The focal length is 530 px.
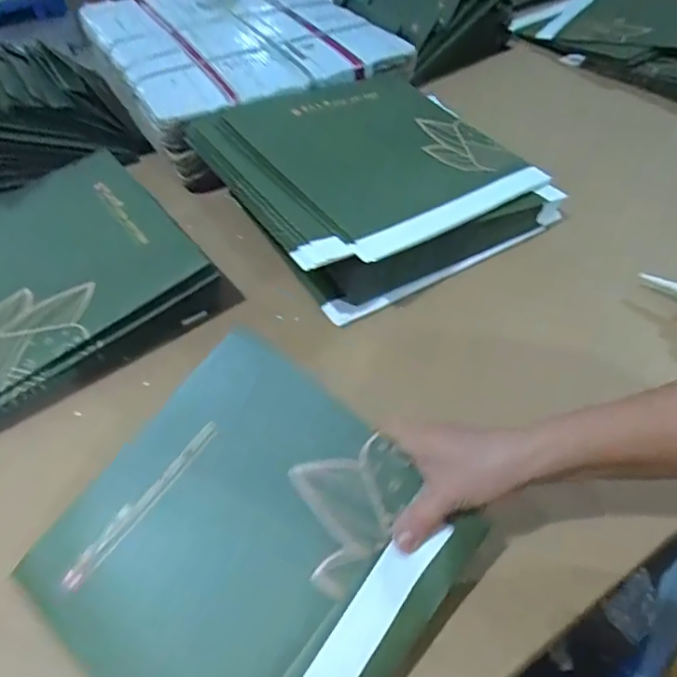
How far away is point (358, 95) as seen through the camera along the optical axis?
2.498ft

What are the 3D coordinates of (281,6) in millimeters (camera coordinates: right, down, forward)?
(-103, -593, 946)

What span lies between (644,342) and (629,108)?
629 mm

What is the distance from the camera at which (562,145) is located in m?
1.191

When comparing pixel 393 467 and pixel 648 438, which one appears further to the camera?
pixel 393 467

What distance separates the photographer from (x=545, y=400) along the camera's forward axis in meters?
0.646

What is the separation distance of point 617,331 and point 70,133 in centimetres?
81.0

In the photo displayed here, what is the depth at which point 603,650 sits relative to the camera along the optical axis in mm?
501

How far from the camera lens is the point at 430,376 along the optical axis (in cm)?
67.0

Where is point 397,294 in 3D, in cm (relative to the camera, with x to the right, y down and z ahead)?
(7.2, -5.4, 64.6)

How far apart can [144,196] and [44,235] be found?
0.476ft

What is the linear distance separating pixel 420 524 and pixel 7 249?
0.642 metres

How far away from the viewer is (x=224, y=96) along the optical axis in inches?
29.24

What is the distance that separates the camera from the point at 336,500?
421mm

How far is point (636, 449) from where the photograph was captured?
1.189ft

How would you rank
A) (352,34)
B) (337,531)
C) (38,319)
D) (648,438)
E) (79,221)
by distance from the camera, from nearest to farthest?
(648,438)
(337,531)
(38,319)
(79,221)
(352,34)

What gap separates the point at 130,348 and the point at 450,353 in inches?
15.12

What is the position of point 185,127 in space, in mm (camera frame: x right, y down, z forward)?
(-203, -279, 698)

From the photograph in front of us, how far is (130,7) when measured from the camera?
92.7cm

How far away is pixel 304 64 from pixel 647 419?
68.9 cm

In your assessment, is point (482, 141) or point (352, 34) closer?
point (482, 141)

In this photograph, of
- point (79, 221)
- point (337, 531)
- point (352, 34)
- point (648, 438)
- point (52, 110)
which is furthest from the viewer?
point (352, 34)

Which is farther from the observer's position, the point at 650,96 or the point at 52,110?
the point at 650,96
